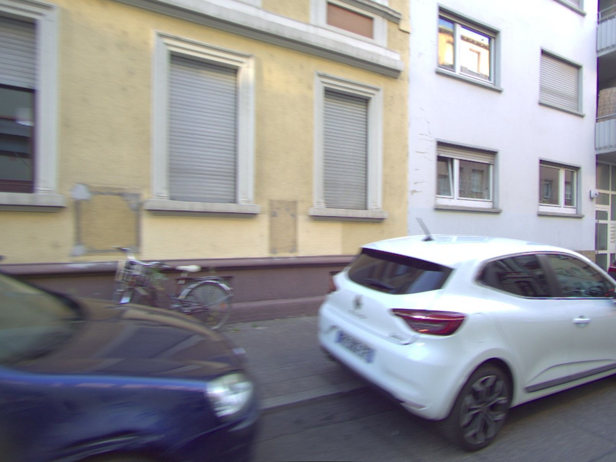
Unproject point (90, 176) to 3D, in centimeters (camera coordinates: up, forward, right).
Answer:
(66, 490, -274)

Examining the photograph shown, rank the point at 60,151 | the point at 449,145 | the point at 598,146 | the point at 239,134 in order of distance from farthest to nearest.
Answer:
the point at 598,146, the point at 449,145, the point at 239,134, the point at 60,151

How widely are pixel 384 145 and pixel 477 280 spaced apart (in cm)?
474

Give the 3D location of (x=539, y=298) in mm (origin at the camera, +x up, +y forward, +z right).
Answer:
(-537, 3088, 1928)

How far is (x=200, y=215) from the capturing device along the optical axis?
217 inches

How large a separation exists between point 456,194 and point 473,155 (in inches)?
39.4

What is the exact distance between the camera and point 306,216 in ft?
20.8

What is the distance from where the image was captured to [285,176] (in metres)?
6.12

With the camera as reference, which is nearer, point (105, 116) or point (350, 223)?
point (105, 116)

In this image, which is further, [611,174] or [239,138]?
[611,174]

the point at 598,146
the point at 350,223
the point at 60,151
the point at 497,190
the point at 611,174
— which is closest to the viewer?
the point at 60,151

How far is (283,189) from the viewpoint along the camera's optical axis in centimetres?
612

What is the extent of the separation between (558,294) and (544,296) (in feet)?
0.53

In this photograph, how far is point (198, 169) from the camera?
5.65m

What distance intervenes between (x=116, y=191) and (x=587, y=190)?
11.8m

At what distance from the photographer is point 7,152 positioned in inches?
344

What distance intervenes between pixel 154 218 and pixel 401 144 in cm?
462

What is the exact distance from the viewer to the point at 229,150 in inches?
232

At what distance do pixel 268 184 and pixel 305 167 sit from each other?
0.74m

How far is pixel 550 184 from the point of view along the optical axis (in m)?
11.5

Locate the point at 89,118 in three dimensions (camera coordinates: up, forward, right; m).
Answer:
(1.36, 4.88, -2.75)

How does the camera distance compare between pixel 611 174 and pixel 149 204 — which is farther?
pixel 611 174

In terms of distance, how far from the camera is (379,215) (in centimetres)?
695
